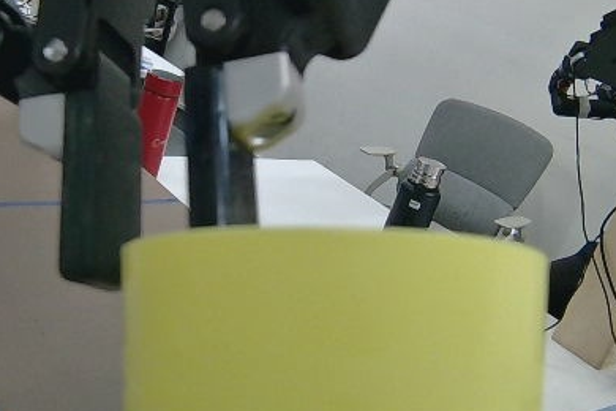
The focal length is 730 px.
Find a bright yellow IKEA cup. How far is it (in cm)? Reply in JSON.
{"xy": [332, 402], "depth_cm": 10.8}
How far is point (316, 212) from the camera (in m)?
1.476
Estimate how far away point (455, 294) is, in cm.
11.2
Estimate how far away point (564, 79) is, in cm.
133.4
